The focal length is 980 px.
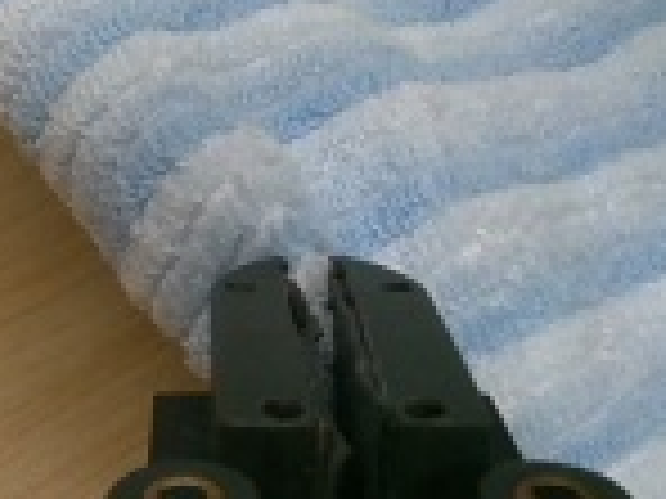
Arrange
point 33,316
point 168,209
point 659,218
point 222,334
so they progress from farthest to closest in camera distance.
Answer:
point 659,218 → point 33,316 → point 168,209 → point 222,334

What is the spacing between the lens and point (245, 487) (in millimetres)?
71

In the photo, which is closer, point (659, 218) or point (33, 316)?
point (33, 316)

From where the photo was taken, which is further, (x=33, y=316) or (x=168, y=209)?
(x=33, y=316)

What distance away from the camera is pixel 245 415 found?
0.08 metres

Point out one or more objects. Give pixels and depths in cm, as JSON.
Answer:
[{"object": "towel", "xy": [609, 128], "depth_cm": 18.5}]

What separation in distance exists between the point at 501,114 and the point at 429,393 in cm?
10.3

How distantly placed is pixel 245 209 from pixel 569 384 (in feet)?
0.20

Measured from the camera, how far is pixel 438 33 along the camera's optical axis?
185 millimetres

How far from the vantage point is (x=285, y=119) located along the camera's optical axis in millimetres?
149

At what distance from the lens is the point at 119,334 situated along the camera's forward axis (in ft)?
0.53

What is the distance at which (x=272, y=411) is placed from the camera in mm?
82

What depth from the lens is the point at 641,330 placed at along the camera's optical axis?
6.59 inches

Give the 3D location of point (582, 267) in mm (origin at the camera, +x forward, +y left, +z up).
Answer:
(169, -41, -3)

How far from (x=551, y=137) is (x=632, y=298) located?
32 mm

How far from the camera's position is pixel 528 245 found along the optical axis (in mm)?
166

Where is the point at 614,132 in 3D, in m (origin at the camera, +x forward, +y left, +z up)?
(0.185, -0.050, 0.021)

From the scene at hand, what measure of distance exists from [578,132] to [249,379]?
11.5 centimetres
